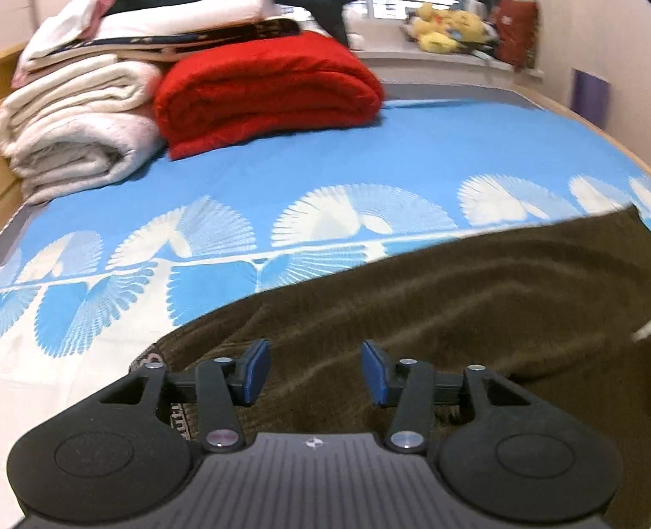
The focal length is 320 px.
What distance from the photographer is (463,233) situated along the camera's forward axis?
452 mm

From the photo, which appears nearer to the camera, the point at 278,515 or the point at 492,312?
the point at 278,515

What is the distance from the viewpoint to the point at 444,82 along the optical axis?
1.14 meters

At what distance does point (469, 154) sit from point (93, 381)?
0.82 m

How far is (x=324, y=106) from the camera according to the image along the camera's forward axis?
71.6cm

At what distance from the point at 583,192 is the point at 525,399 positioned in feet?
2.38

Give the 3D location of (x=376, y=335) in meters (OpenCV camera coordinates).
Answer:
(0.053, 0.074, 0.321)

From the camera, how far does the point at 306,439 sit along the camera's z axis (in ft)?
0.20

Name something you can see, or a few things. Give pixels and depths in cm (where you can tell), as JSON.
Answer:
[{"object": "folded red blanket", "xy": [266, 89], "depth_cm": 64.4}, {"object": "patterned waistband", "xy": [150, 359]}]

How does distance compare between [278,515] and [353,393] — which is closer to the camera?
[278,515]

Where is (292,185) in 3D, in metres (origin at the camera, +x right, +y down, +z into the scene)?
(-0.062, -0.148, 0.577)

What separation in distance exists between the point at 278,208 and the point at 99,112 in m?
0.62

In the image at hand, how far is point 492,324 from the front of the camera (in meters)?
0.31

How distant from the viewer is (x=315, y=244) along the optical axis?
454 mm

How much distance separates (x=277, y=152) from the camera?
2.259 feet

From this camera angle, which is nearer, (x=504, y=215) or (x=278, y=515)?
(x=278, y=515)

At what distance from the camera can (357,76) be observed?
0.67 metres

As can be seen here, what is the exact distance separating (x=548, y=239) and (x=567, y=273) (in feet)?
0.19
